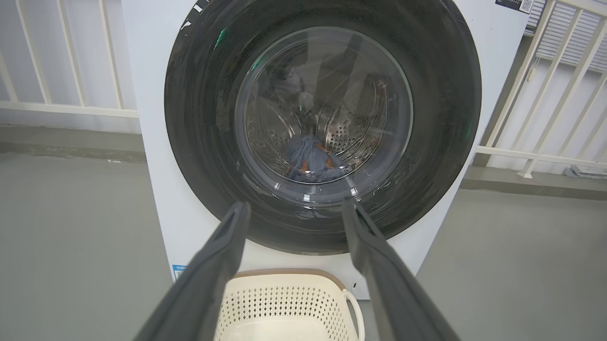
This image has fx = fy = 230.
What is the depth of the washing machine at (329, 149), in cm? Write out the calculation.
Physical size ≈ 52.0 cm
Endpoints: (145, 149), (473, 149)
Apparent size = 473 − 145 = 328 px
Depth = focal length × physical size ÷ apparent size = 230 × 52.0 ÷ 328 = 36.5 cm
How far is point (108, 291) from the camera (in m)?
0.539
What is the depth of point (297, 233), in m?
0.417
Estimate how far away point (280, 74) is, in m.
0.363
